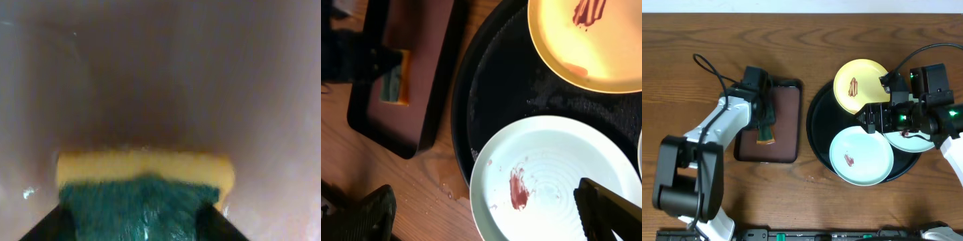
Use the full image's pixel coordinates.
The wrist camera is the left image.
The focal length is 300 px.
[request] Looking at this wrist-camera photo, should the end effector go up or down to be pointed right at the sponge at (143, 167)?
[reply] up
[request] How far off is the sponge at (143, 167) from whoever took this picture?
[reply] 8.7 centimetres
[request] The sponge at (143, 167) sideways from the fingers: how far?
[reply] 0.3 centimetres right
